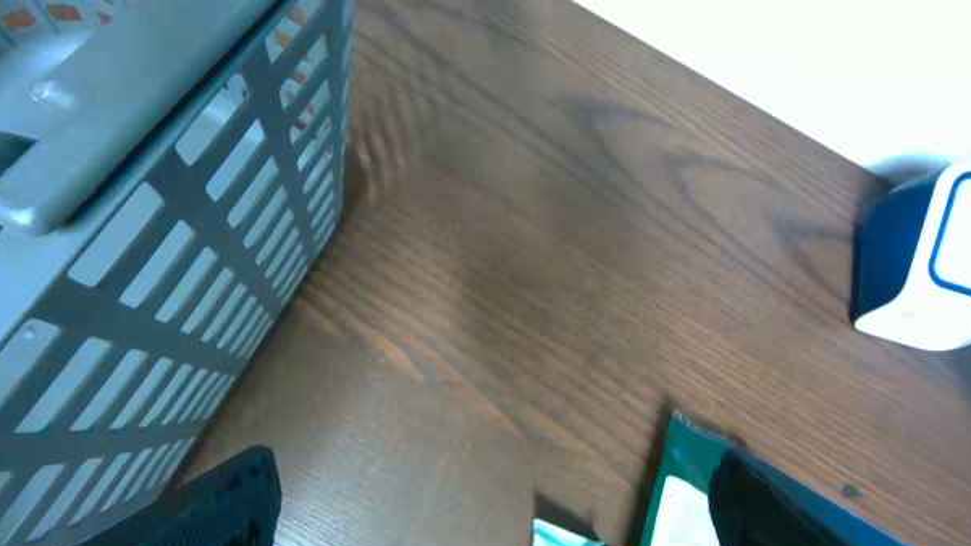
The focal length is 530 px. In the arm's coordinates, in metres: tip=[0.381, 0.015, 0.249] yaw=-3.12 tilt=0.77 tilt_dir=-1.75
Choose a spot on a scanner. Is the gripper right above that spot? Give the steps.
Scanner: pixel (941, 267)
Going straight down, the gripper lands at: (411, 457)
Error right in the picture ≈ 0.356 m
Error up in the picture ≈ 0.131 m
Picture right, in the arm's axes = (cos(yaw), sin(yaw)) = (cos(-3.12), sin(-3.12)) = (-1.000, -0.022)
Picture up, in the arm's axes = (-sin(yaw), cos(yaw)) = (0.022, -1.000)
Move = error right × picture right + error up × picture up = 0.356 × (-1.000, -0.022) + 0.131 × (0.022, -1.000) = (-0.353, -0.139) m
Goal = tip + move = (0.381, 0.015) + (-0.353, -0.139) = (0.028, -0.124) m
Distance to move = √((-0.353)² + (-0.139)²) = 0.379 m
Lined up (within 0.02 m)? 0.379 ≥ 0.02, so no
